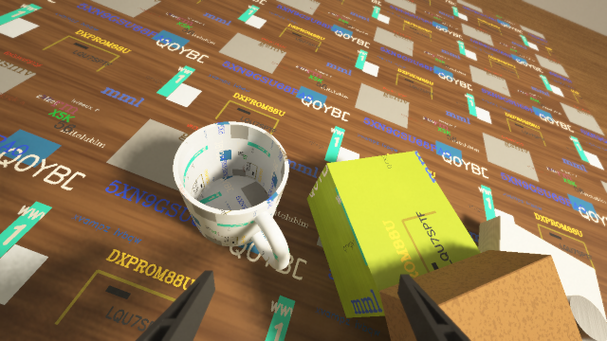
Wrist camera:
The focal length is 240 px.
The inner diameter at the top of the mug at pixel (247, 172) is 65 mm.
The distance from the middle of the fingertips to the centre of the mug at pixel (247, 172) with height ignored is 82 mm.
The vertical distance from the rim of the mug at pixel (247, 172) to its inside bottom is 70 mm.
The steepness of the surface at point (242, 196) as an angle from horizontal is 0 deg.
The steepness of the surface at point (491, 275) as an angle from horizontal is 70 deg.
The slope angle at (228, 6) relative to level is 0 deg.
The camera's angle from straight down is 35 deg.
